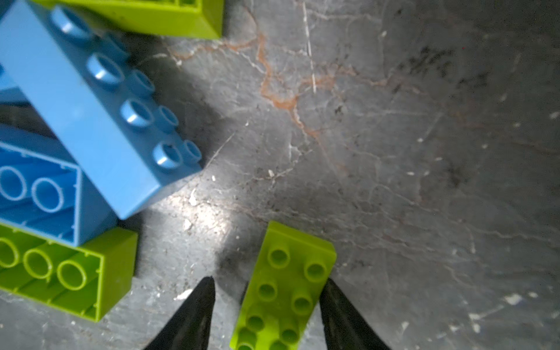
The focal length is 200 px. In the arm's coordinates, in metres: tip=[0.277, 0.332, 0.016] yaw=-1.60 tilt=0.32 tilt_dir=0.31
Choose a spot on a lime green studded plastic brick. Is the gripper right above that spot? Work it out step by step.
Lime green studded plastic brick: at (296, 257)
Going straight down, the gripper lands at: (267, 286)
Gap right in the picture ≈ 0.013 m
Gap up in the picture ≈ 0.019 m
Picture right, in the arm's axes = (cos(yaw), sin(yaw)) = (cos(-1.60), sin(-1.60)) = (-0.029, -1.000)
Picture up, in the arm's axes = (-sin(yaw), cos(yaw)) = (1.000, -0.029)
Move = gap right × picture right + gap up × picture up = 0.013 × (-0.029, -1.000) + 0.019 × (1.000, -0.029) = (0.019, -0.014) m
Target = tip + move = (0.277, 0.332) + (0.019, -0.014) = (0.296, 0.318) m
Distance to move = √(0.019² + (-0.014)²) = 0.024 m
Lined up (within 0.02 m)? 0.024 ≥ 0.02, so no
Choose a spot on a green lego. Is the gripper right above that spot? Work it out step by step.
Green lego: at (193, 18)
Going straight down, the gripper lands at: (267, 286)
Gap right in the picture ≈ -0.022 m
Gap up in the picture ≈ 0.102 m
Picture right, in the arm's axes = (cos(yaw), sin(yaw)) = (cos(-1.60), sin(-1.60)) = (-0.029, -1.000)
Picture up, in the arm's axes = (-sin(yaw), cos(yaw)) = (1.000, -0.029)
Move = gap right × picture right + gap up × picture up = -0.022 × (-0.029, -1.000) + 0.102 × (1.000, -0.029) = (0.103, 0.019) m
Target = tip + move = (0.277, 0.332) + (0.103, 0.019) = (0.380, 0.351) m
Distance to move = √(0.103² + 0.019²) = 0.105 m
Lined up (within 0.02 m)? 0.105 ≥ 0.02, so no
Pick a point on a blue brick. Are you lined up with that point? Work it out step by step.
Blue brick: at (90, 96)
Going straight down, the gripper lands at: (267, 286)
Gap right in the picture ≈ -0.050 m
Gap up in the picture ≈ 0.078 m
Picture right, in the arm's axes = (cos(yaw), sin(yaw)) = (cos(-1.60), sin(-1.60)) = (-0.029, -1.000)
Picture up, in the arm's axes = (-sin(yaw), cos(yaw)) = (1.000, -0.029)
Move = gap right × picture right + gap up × picture up = -0.050 × (-0.029, -1.000) + 0.078 × (1.000, -0.029) = (0.079, 0.048) m
Target = tip + move = (0.277, 0.332) + (0.079, 0.048) = (0.356, 0.380) m
Distance to move = √(0.079² + 0.048²) = 0.092 m
Lined up (within 0.02 m)? 0.092 ≥ 0.02, so no
